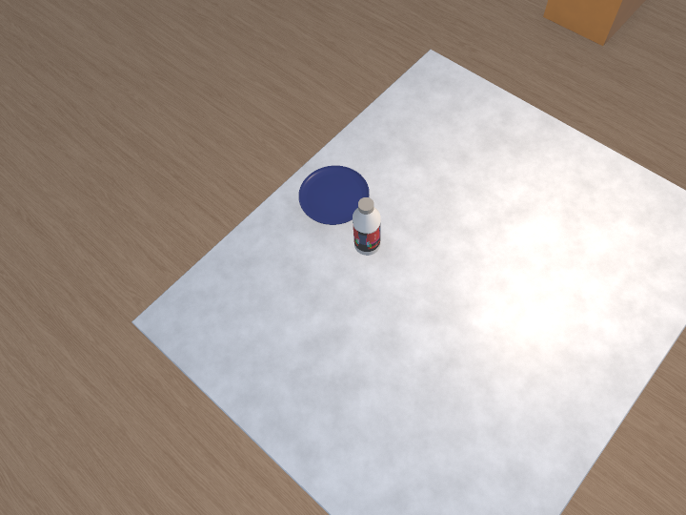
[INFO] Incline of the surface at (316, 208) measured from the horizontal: 0°
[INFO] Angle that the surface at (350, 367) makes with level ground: 0°
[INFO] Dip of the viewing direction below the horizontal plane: 61°
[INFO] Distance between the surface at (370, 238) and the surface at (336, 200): 0.165 meters
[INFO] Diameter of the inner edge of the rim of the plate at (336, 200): 0.151 meters
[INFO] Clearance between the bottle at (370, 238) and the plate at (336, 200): 0.035 meters
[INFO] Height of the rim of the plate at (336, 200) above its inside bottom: 0.009 meters
